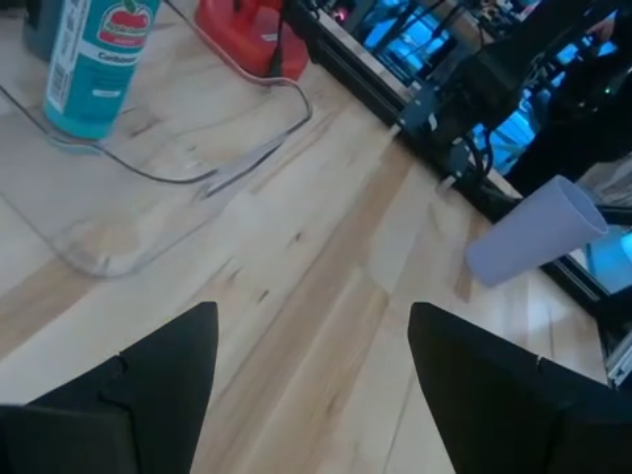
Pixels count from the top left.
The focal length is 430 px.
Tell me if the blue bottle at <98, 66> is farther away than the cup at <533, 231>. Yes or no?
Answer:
no
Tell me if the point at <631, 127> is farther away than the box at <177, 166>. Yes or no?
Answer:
yes
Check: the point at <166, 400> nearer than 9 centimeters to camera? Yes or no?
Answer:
yes
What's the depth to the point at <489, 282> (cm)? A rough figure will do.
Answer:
about 53 centimeters
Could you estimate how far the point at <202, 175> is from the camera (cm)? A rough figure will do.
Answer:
about 35 centimeters
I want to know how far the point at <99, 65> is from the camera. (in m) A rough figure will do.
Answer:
about 0.25 meters
